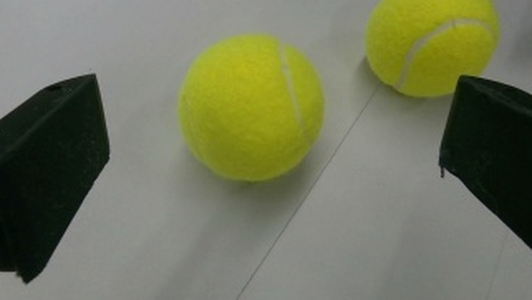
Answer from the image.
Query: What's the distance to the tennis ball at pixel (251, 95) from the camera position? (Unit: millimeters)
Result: 137 mm.
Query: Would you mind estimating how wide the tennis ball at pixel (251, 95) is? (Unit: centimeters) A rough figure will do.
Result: 6 cm.
